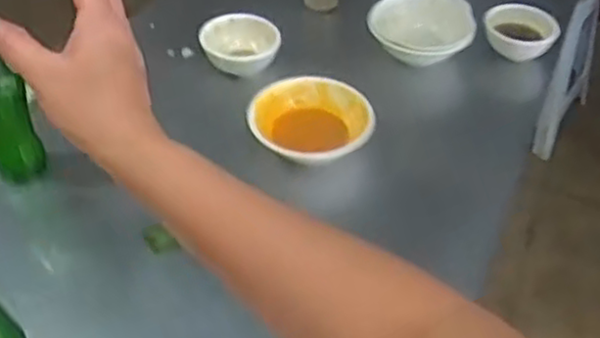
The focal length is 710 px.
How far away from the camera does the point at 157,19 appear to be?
1.087 meters

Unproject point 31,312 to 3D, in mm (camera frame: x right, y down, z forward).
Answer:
(-255, 137, 713)

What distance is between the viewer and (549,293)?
1611 mm

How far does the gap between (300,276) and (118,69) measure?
167 mm

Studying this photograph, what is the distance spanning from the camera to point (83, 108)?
42.1cm

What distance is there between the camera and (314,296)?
0.375 metres

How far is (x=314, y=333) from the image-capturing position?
14.68 inches

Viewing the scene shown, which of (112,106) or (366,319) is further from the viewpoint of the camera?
(112,106)

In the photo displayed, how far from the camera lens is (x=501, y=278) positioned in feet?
5.515

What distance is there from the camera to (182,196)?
403 mm

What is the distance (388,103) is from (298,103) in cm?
17.8

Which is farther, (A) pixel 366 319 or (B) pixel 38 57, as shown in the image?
(B) pixel 38 57

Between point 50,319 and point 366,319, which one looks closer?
point 366,319

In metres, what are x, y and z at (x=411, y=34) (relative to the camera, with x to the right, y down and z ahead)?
(0.162, -0.195, 1.018)

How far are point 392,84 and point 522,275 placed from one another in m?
0.833

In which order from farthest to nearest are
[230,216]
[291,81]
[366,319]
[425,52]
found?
1. [425,52]
2. [291,81]
3. [230,216]
4. [366,319]

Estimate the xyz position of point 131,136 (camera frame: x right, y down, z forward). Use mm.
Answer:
(-95, -18, 416)

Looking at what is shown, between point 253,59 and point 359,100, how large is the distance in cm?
17.5

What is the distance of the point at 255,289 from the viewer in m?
0.392

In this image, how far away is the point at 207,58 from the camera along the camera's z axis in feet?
3.192

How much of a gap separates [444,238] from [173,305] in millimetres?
361

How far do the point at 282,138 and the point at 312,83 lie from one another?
81 mm

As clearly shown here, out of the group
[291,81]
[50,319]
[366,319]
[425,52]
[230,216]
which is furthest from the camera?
[425,52]
